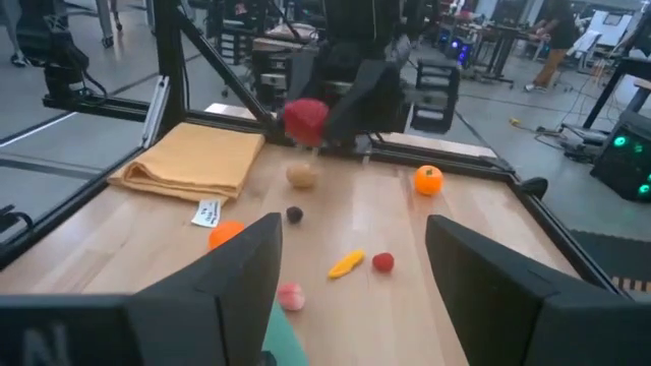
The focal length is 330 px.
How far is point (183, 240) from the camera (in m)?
0.416
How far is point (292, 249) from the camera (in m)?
0.433
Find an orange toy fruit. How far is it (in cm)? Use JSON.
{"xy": [428, 178], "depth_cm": 58.6}
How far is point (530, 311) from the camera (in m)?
0.060
